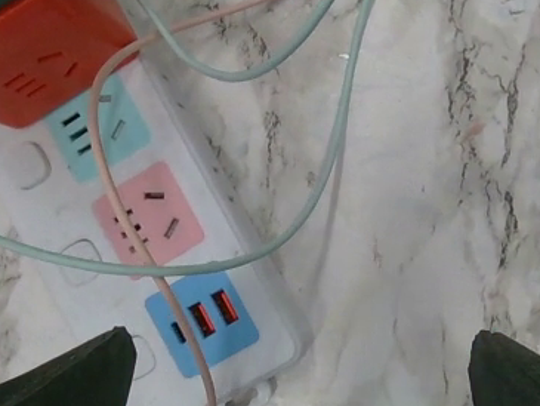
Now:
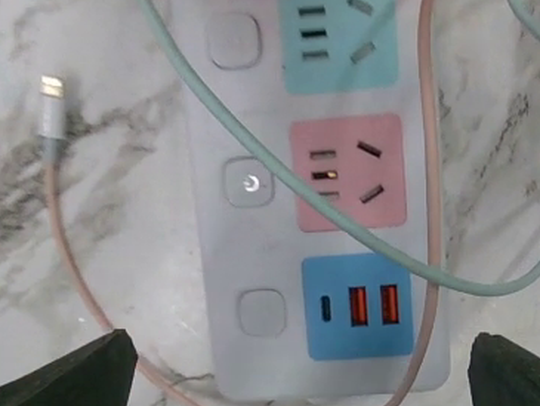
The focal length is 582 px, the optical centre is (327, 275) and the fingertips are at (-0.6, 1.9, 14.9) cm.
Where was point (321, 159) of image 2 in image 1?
[123, 220]
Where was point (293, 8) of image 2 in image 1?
[58, 123]
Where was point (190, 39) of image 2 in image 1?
out of view
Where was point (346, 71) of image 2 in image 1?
[113, 148]
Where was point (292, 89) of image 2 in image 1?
[81, 179]
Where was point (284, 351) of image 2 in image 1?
[164, 381]
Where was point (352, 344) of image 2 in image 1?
[211, 352]
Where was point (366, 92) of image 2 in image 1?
[133, 155]
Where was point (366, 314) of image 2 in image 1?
[211, 323]
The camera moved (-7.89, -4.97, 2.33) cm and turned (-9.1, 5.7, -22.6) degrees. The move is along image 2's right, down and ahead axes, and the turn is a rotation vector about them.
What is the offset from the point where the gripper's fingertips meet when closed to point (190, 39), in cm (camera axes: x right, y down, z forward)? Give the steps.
Match in image 1: out of view, so can't triangulate
Depth ~ 17.4 cm
Right of the camera = (x - centre x) * depth / focal length = (190 - 327) * 17.4 / 582 = -4.1 cm
Down from the camera = (y - centre y) * depth / focal length = (39 - 275) * 17.4 / 582 = -7.1 cm
From the fingertips = (right, down, depth) - fingertips = (-4.1, -7.1, 17.4) - (-0.6, 1.9, 14.9) = (-3.5, -9.0, 2.5) cm
Between the fingers? no
